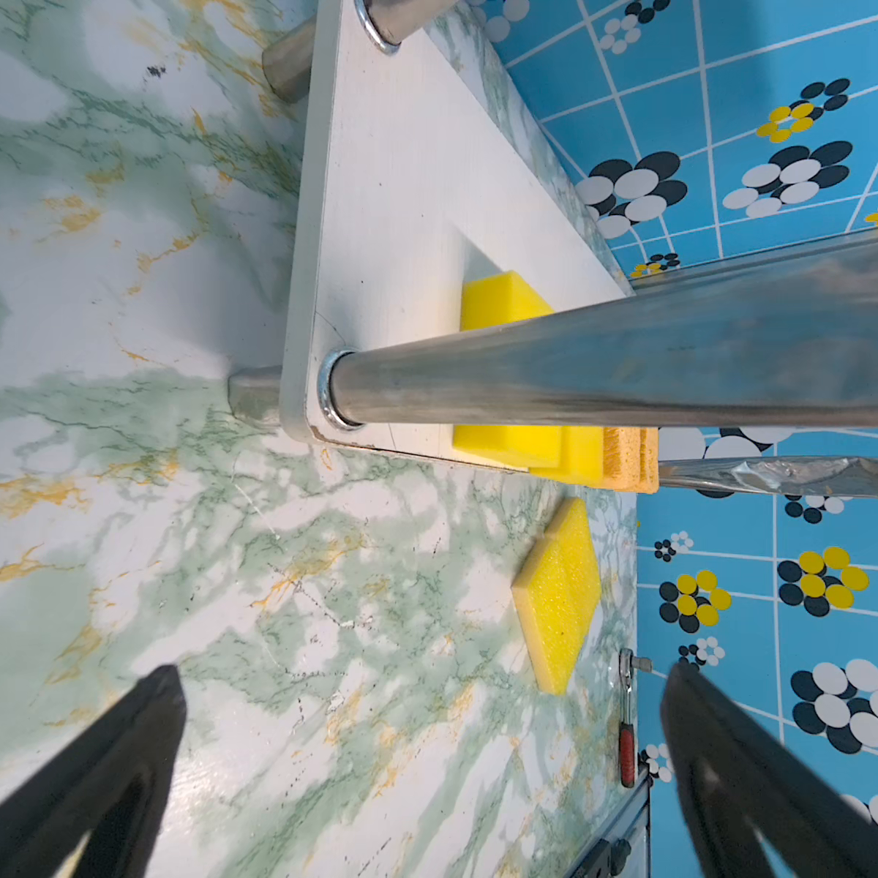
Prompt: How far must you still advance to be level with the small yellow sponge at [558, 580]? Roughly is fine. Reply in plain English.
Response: The remaining forward travel before the fingers are even with the small yellow sponge at [558, 580] is 28 centimeters.

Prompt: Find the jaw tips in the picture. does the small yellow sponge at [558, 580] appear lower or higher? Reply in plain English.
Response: In the picture, the small yellow sponge at [558, 580] appears higher than the jaw tips.

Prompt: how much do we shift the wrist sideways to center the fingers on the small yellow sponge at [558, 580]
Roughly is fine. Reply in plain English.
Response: Lining my fingers up with the small yellow sponge at [558, 580] takes a sideways move of 13 centimeters to the right.

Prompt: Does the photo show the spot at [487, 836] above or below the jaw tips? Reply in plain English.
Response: The spot at [487, 836] appears below the jaw tips in the photo.

